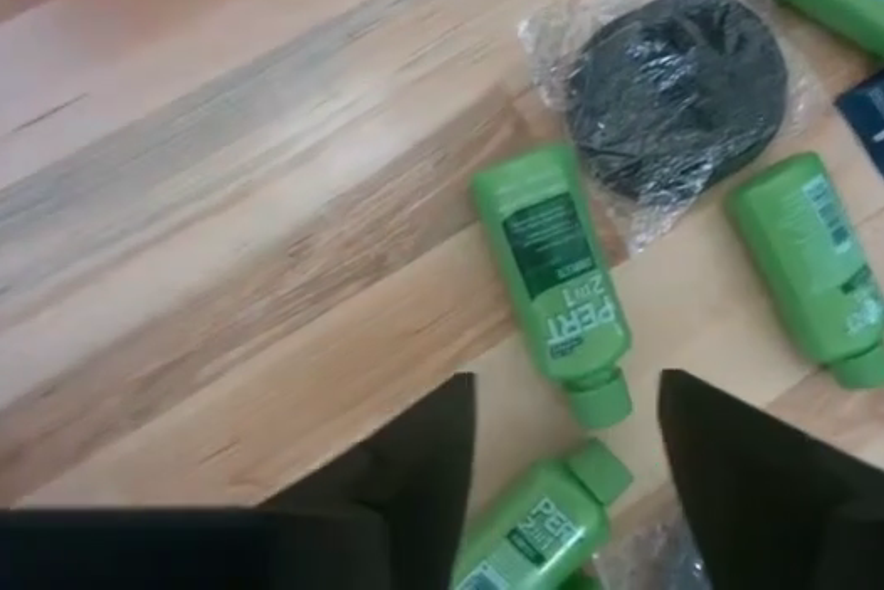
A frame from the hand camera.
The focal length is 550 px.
> If the round cap at (x=866, y=370) is towed to the right on screen, is it being pulled toward the bright green little bottle at (x=541, y=530)?
No.
> In photo terms, if a rope tied to the round cap at (x=866, y=370) is pulled leftwards, does the round cap at (x=866, y=370) move toward the centre or away from the centre?
Toward the centre.
> Going from the top of the image toward the bottom, which do you get to later: the bright green little bottle at (x=541, y=530) or the round cap at (x=866, y=370)?
The bright green little bottle.
